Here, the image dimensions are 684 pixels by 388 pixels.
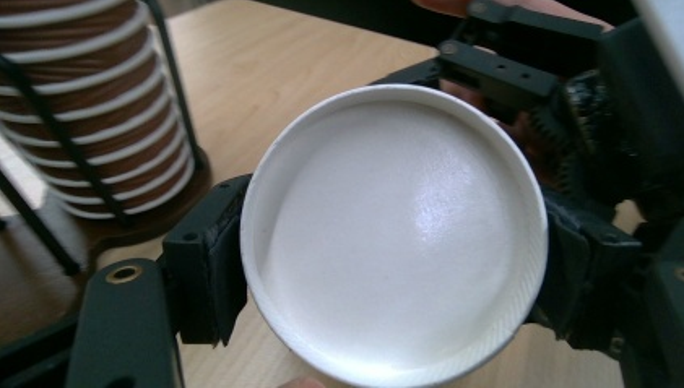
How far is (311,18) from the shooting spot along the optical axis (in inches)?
20.89

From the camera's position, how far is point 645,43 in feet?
0.34

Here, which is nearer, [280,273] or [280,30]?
[280,273]

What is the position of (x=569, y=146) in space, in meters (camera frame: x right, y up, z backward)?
(0.086, 0.018, -0.133)

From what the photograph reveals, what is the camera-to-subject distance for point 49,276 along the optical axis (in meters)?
0.19

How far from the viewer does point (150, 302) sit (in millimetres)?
61

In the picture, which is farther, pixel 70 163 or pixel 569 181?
pixel 70 163

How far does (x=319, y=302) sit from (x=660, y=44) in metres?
0.12

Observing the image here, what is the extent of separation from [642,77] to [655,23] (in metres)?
0.01

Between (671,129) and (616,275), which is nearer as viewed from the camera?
(616,275)

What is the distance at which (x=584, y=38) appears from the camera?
0.13 m

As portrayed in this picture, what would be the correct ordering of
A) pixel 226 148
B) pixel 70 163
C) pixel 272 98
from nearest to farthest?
pixel 70 163
pixel 226 148
pixel 272 98

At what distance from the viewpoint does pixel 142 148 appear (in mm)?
197

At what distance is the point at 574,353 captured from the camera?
0.19m

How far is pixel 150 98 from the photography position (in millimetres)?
192

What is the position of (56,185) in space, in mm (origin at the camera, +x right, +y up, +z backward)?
(-164, 5, -201)

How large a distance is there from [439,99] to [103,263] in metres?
0.22

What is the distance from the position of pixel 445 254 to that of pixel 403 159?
0.03 metres

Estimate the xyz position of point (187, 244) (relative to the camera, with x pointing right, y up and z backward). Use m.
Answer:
(-0.031, -0.010, -0.071)

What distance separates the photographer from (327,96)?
36.8 centimetres

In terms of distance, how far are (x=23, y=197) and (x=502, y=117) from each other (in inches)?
8.71

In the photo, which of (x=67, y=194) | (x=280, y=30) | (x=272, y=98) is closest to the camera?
(x=67, y=194)
